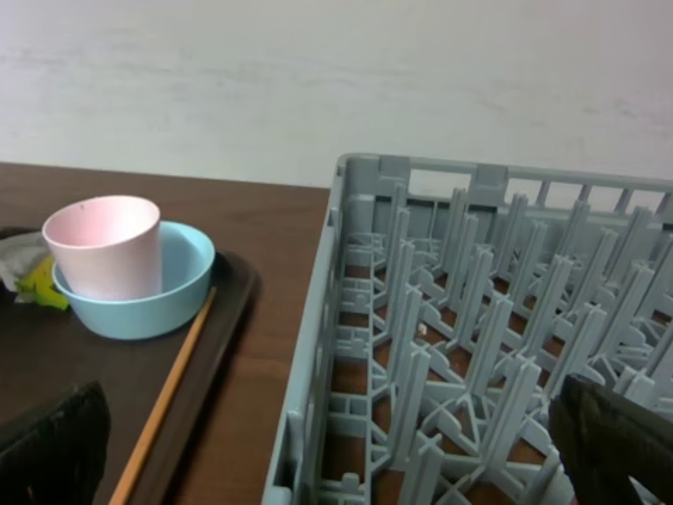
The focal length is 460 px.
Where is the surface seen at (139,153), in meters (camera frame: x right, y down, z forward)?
(-0.270, -0.135, 0.612)

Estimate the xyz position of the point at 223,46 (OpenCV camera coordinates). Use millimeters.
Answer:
(-136, -247, 540)

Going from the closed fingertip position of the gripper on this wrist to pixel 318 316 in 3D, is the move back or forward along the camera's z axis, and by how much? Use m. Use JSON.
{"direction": "forward", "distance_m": 0.133}

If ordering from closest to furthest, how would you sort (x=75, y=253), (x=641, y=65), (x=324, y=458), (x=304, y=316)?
(x=304, y=316), (x=324, y=458), (x=75, y=253), (x=641, y=65)

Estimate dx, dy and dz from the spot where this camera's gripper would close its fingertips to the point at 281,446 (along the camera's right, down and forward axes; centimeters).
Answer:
(-1.7, 3.5, 6.7)

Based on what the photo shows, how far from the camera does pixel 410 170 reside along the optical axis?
1.472ft

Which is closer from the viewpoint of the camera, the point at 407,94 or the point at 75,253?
the point at 75,253

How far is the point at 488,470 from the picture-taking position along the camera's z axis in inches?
9.80

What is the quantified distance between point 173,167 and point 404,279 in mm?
429

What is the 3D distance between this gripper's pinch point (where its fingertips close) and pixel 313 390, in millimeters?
119

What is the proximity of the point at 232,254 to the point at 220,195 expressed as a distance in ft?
0.529

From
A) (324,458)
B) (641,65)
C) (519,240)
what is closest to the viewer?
(324,458)

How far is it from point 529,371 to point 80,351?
0.976ft

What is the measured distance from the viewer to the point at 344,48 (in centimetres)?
53.3

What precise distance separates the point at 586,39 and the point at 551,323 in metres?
0.343

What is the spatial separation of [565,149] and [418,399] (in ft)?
1.522

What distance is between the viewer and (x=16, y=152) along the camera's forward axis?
0.623 m

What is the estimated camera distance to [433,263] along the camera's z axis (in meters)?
0.452

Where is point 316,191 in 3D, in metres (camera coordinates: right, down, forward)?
(-0.028, -0.082, 0.614)

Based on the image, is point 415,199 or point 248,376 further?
point 415,199

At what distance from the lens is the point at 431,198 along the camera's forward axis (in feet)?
1.522

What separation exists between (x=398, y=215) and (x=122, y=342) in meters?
0.234

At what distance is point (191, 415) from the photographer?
283mm

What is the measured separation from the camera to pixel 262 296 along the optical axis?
404mm

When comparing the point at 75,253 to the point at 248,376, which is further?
the point at 248,376

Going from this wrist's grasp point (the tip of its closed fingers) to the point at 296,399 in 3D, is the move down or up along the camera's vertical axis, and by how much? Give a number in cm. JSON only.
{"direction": "down", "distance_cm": 2.4}

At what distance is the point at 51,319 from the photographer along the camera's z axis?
351 mm
